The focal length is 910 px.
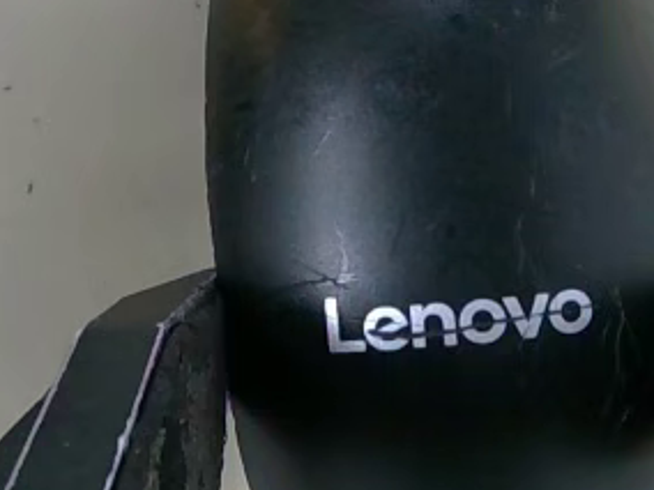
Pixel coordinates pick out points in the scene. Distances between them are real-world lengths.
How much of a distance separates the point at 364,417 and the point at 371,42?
38 mm

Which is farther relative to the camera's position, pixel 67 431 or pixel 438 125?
pixel 438 125

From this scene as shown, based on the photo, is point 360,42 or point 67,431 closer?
point 67,431

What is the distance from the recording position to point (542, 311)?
0.085 meters

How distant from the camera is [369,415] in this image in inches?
3.42

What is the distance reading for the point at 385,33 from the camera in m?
0.094

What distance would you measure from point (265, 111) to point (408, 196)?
2.0cm

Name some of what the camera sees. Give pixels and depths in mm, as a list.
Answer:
- mouse cover (434, 129): 89 mm

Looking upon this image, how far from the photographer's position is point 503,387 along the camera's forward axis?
0.085 meters

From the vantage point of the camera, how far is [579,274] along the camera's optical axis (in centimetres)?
8.6

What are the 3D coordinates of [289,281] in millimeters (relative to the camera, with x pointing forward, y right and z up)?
(90, -4, -4)

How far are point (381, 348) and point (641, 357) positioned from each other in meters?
0.026

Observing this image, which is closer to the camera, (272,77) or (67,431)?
(67,431)

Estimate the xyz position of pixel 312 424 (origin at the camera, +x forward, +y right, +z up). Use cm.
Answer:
(9.0, -0.1, -1.8)

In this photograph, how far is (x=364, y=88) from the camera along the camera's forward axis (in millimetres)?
92

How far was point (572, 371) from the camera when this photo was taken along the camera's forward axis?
8.5 cm

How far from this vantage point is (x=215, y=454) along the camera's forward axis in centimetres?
9.0
